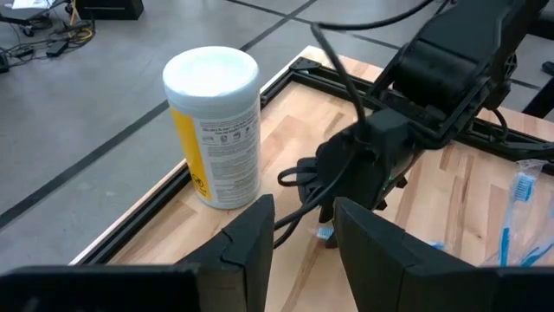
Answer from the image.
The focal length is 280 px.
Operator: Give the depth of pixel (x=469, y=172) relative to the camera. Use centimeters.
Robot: 50.3 centimeters or so.
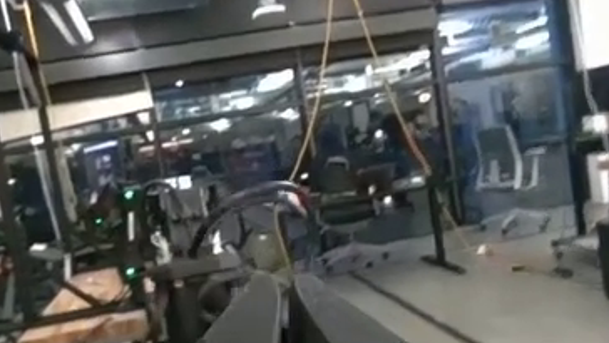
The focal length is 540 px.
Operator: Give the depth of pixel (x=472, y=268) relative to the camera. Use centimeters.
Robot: 446.2 centimeters or so.
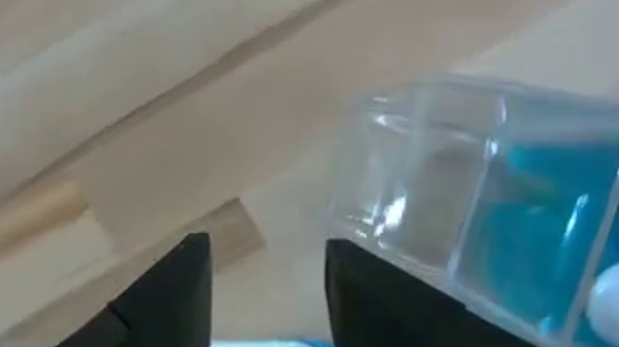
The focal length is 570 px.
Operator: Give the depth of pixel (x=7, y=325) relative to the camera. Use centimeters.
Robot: 21.1 centimeters or so.
